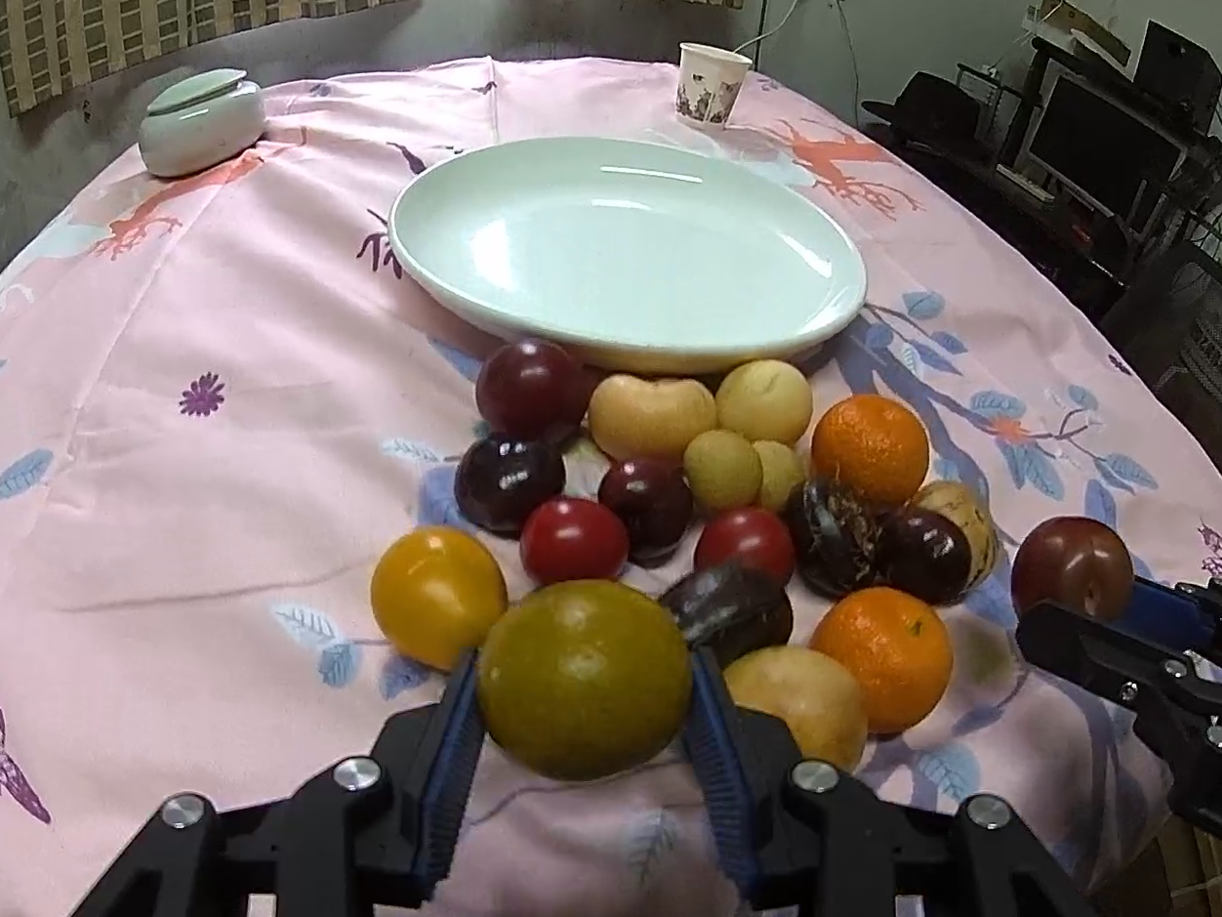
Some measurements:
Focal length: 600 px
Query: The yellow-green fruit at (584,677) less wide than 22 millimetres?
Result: nope
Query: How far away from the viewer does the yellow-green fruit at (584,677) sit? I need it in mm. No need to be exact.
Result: 98 millimetres
